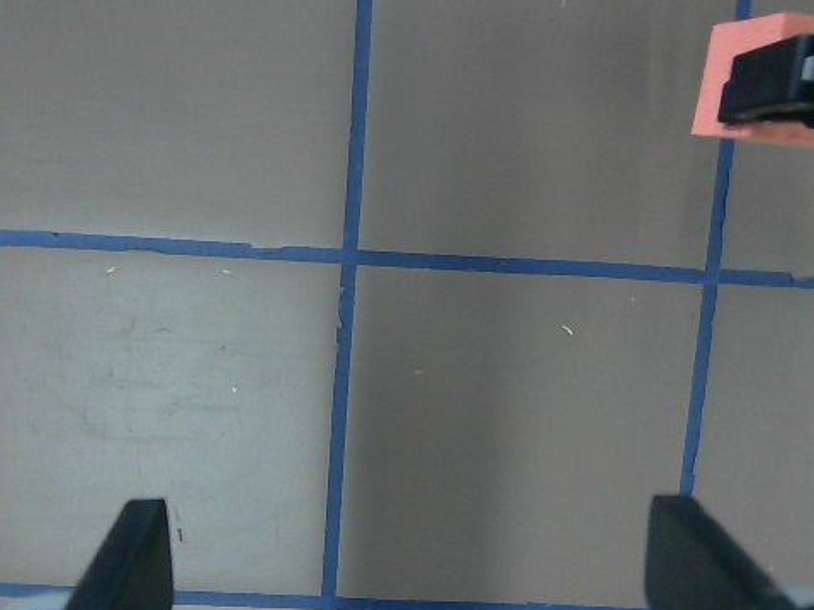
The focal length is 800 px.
Q: in the tool frame, how should the end effector translate to align with the orange block (meters)? -> 0.180 m to the right and 0.129 m up in the end effector's frame.
How far must I push the gripper forward so the fingertips line up with the orange block (meters)? -> 0.281 m from the fingertips.
